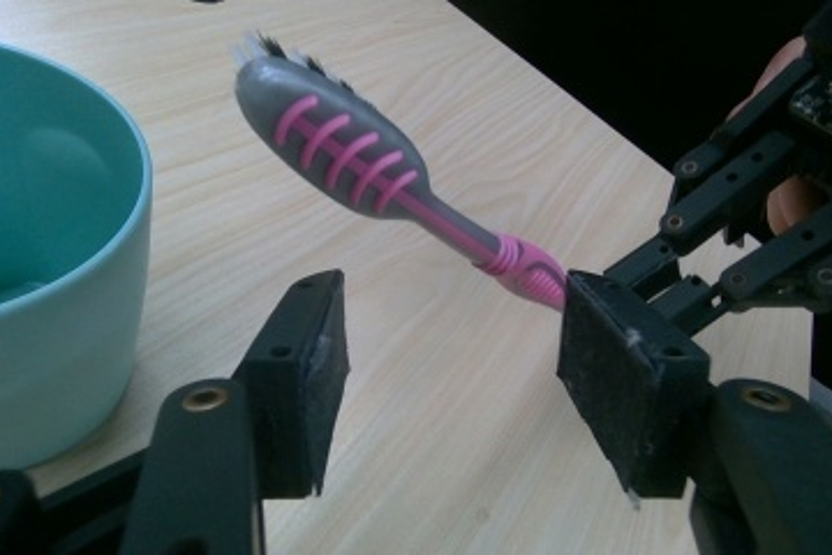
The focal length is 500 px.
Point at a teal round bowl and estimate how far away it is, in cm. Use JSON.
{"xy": [33, 163], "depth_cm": 14.9}
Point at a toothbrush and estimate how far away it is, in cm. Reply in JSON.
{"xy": [380, 183], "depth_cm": 7.0}
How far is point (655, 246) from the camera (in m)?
0.177
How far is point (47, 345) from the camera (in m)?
0.105
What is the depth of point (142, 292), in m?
0.140
